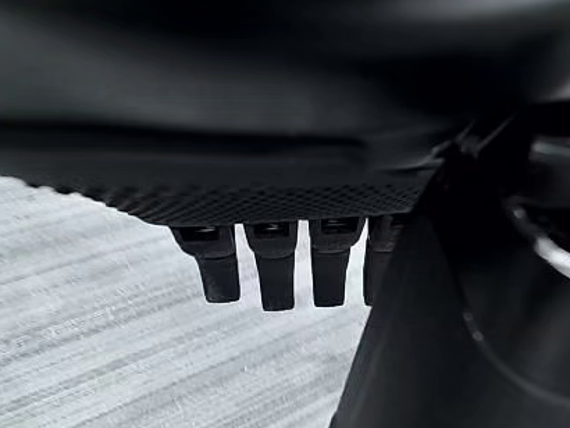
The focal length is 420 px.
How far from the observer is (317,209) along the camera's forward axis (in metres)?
0.084

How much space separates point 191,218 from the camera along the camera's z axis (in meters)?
0.094

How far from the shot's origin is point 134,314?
0.573 metres

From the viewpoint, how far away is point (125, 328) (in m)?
0.564

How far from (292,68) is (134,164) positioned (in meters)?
0.030

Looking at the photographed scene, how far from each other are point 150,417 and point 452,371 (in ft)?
1.885

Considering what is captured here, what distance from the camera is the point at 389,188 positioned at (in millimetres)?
75

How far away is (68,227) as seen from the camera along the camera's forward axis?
0.598 meters

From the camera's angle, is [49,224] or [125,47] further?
[49,224]

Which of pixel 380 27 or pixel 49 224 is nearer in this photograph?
pixel 380 27

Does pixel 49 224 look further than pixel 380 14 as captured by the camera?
Yes

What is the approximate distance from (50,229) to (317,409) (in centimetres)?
44.7

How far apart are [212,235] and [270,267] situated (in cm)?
3.4

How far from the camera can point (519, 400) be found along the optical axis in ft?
0.144

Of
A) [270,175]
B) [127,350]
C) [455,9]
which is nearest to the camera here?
[455,9]

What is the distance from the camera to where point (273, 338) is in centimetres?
60.0

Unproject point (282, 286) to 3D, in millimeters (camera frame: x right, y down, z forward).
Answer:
(-1, 31, 174)

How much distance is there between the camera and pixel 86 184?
7.5 cm

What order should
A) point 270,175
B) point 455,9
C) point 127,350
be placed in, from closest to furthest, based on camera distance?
point 455,9
point 270,175
point 127,350

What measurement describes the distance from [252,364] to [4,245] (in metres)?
0.366

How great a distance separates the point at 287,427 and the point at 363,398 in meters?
0.566

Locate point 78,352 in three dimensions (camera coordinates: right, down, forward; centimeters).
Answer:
(-26.7, 18.0, 54.4)

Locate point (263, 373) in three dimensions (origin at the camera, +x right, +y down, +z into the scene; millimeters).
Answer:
(-31, 226, 580)
